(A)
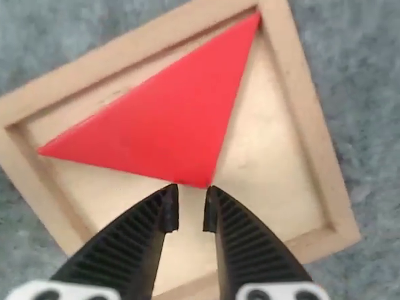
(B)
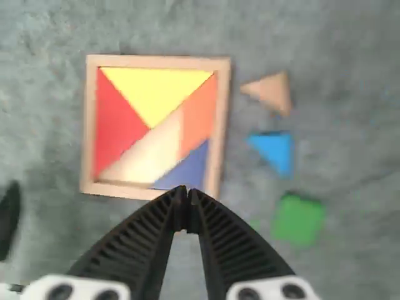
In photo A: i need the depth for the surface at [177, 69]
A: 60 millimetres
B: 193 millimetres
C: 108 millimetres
C
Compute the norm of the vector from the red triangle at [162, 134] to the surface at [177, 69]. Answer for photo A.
26 millimetres
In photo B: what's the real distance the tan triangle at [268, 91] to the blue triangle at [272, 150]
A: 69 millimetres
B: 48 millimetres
B
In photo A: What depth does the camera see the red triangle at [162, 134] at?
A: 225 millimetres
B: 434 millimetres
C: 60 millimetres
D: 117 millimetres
D
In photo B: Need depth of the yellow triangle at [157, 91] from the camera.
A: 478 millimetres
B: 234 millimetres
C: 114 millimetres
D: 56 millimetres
B
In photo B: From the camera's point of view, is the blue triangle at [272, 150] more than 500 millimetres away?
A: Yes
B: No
B
